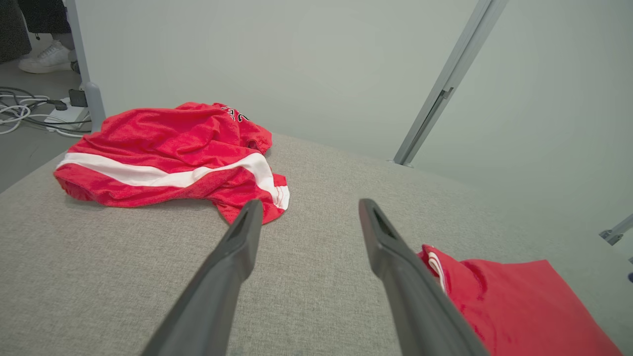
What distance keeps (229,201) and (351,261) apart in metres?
0.14

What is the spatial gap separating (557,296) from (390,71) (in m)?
0.61

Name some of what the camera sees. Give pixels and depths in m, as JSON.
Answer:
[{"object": "crumpled red garment", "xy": [163, 148], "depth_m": 0.288}, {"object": "folded garment", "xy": [519, 306], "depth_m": 0.234}]

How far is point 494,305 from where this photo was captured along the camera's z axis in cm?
23.1

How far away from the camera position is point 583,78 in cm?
64.8

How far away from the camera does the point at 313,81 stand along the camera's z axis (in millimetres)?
684

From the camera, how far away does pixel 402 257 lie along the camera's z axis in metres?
0.07

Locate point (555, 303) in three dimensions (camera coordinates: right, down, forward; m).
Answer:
(0.257, 0.123, 0.247)

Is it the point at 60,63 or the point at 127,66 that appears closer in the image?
the point at 127,66

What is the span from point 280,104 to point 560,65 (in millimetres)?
790

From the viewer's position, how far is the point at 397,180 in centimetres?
43.1

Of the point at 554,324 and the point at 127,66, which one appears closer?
the point at 554,324

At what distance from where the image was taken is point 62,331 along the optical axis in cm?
15.7

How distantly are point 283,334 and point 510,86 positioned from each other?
865 millimetres

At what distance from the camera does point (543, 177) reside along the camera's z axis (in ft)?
2.79

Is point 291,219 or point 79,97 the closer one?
point 291,219

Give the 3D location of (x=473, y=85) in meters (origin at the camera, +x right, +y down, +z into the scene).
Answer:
(0.450, -0.298, 0.684)

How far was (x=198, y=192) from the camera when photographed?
24.7cm
